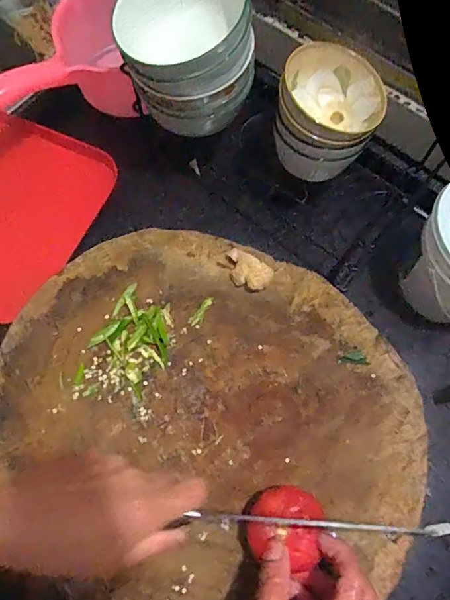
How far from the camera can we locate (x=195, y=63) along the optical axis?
41.5cm

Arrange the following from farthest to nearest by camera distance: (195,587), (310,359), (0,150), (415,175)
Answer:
(0,150) → (415,175) → (310,359) → (195,587)

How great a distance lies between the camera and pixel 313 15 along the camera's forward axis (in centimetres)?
56.5

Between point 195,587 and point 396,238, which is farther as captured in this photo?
point 396,238

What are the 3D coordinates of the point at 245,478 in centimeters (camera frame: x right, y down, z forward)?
(1.9, 16.6, 41.3)

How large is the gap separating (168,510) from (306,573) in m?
0.142

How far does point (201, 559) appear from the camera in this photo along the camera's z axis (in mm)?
389

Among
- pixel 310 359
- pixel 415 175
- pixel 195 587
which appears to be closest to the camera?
pixel 195 587

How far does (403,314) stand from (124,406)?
1.147 ft

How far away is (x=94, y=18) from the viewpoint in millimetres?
615

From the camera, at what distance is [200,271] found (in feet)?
1.577

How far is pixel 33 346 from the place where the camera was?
1.484 feet

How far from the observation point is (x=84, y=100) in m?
0.610

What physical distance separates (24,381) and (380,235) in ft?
1.433

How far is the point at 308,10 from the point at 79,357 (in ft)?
1.665

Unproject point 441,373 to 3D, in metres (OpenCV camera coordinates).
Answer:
(0.254, 0.086, 0.518)

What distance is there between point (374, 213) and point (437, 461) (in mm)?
296

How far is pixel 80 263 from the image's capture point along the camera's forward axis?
0.483 meters

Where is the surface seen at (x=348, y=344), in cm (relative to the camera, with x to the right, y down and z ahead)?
(12.7, 4.5, 45.6)

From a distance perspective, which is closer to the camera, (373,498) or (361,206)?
(373,498)

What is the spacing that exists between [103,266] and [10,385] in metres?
0.152

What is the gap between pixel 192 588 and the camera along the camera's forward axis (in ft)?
1.256
